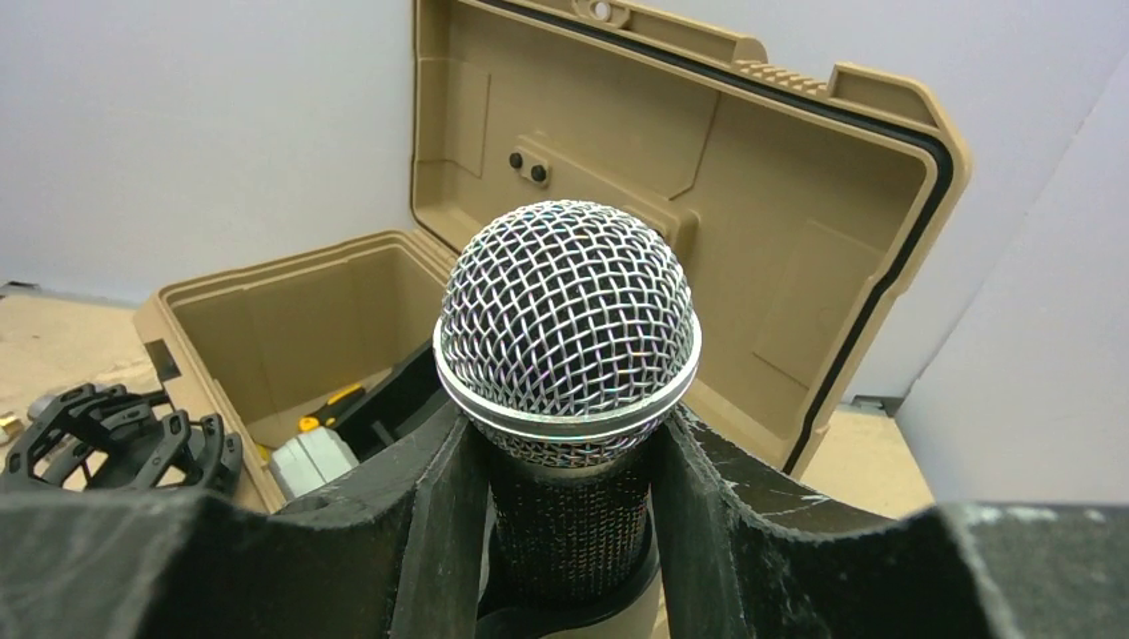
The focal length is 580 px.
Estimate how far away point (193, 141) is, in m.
0.60
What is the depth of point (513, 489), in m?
0.12
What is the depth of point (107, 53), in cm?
55.7
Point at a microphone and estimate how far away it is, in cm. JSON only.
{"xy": [566, 340], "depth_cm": 9.4}
